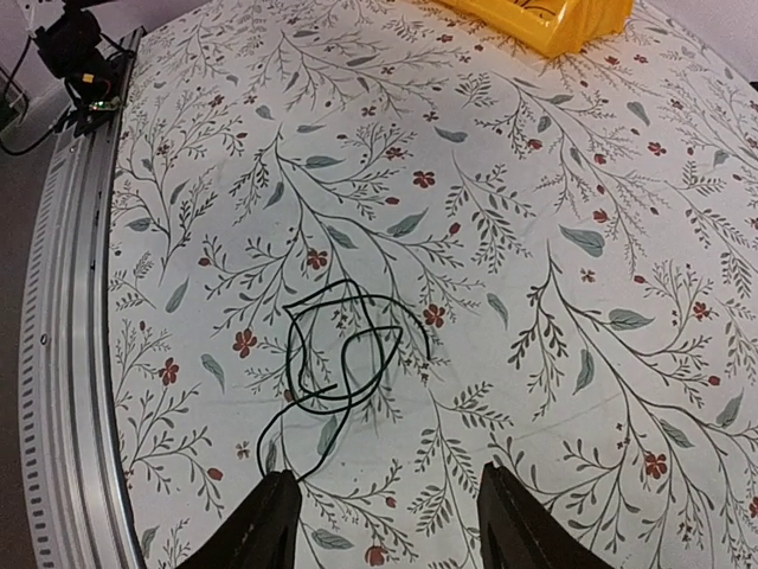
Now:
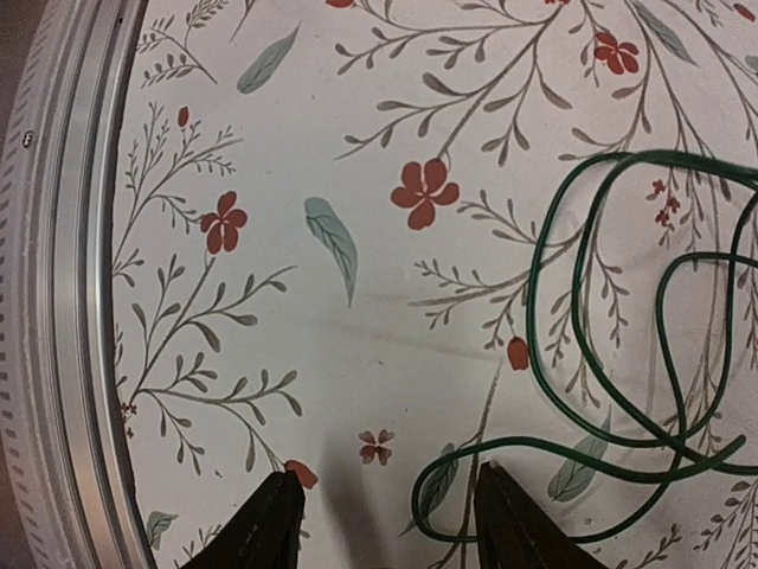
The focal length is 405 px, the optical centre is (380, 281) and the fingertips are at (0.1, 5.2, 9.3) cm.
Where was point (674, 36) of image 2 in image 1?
[346, 237]
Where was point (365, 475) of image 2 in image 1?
[241, 465]
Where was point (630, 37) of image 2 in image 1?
[324, 248]
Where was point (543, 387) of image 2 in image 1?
[300, 406]
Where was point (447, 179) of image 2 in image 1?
[252, 335]
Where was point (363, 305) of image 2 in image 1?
[228, 392]
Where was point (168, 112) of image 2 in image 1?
[134, 323]
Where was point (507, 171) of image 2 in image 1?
[273, 326]
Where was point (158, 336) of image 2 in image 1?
[143, 429]
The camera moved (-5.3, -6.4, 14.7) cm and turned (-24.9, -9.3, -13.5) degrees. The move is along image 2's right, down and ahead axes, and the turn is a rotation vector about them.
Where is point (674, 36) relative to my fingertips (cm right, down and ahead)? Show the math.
In image 1: (346, 237)
Lens distortion: too large to triangulate
Depth ~ 8.7 cm
Right of the camera ~ 9.2 cm
Down from the camera ~ -7.7 cm
From the fingertips = (right, down, depth) - fingertips = (9.2, -7.7, 8.7) - (0.1, 5.2, 9.3) = (9.1, -12.9, -0.6) cm
Between the fingers? no
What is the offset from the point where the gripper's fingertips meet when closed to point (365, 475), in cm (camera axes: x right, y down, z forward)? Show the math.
In image 1: (241, 465)
Lens distortion: noticeable, but triangulation still works here
Corrected for the turn = (241, 465) rotated by (24.9, 9.3, 13.5) degrees = (304, 250)
Disparity in y = 250 - 475 = -225 px
Pixels from centre = 250 - 281 = -31 px
Depth = (focal length * move down - pixels from centre * move ahead) / disparity = (405 * (-6.4) - (-31) * 14.7) / (-225) = (-2592 - (-455.7)) / (-225) = -2136.3 / (-225) = 9.5 cm
Right of the camera ~ -0.4 cm
Down from the camera ~ 4.9 cm
From the fingertips = (right, down, depth) - fingertips = (-0.4, 4.9, 9.5) - (0.1, 5.2, 9.3) = (-0.5, -0.3, 0.2) cm
Between the fingers? yes
